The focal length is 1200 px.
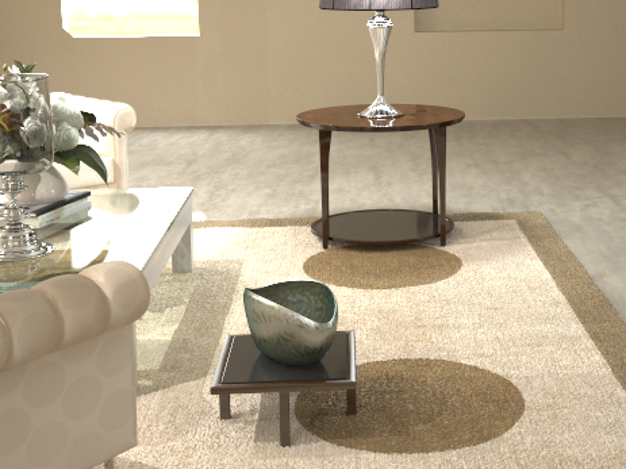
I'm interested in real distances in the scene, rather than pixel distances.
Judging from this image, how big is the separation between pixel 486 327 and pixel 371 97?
4.58 m

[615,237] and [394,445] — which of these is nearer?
[394,445]

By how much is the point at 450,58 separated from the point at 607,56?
1084mm

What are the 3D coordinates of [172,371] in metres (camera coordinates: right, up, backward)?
(-0.38, -0.37, -3.44)

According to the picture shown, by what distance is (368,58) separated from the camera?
804 cm

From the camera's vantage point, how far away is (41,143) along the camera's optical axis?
3.43 meters

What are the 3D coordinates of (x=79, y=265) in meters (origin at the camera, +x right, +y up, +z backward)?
(-1.30, -0.16, -6.95)

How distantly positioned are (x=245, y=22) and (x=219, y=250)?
359 centimetres

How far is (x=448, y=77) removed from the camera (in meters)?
8.05

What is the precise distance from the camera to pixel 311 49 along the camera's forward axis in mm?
8029

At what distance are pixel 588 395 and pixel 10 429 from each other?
59.0 inches

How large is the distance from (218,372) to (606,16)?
5.73 metres

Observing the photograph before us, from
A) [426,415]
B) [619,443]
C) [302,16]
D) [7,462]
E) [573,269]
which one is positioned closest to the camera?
[7,462]

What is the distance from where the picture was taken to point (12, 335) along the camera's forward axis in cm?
220

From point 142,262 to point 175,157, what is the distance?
2.79 feet

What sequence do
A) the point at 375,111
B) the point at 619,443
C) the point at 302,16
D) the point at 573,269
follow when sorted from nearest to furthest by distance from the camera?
the point at 619,443 < the point at 573,269 < the point at 375,111 < the point at 302,16

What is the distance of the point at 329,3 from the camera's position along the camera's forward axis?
4552 mm

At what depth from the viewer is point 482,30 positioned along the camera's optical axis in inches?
318

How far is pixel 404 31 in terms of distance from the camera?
799 cm

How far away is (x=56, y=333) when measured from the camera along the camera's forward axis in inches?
89.3

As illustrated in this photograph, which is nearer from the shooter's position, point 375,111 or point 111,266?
point 111,266

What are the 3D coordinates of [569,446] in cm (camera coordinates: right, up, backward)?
(60, -49, -282)

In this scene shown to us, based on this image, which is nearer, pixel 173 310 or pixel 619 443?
pixel 619 443
